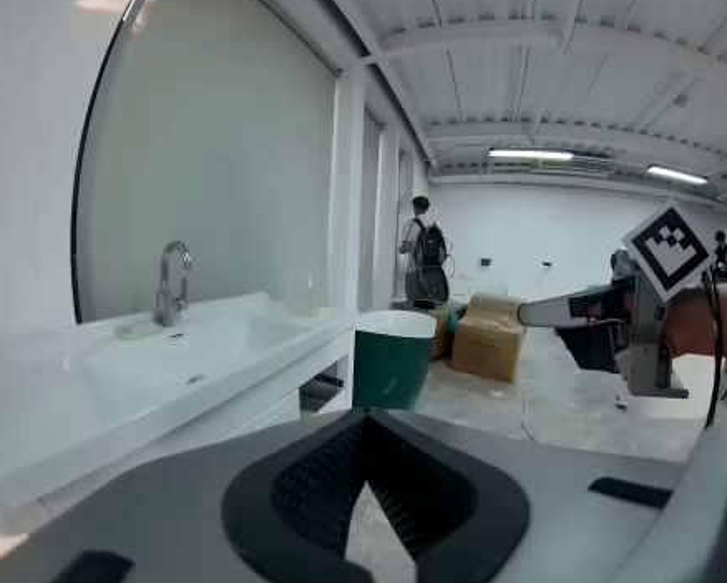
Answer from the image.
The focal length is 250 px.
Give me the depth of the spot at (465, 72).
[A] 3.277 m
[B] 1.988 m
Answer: B
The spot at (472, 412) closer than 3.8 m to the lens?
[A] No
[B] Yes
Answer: B
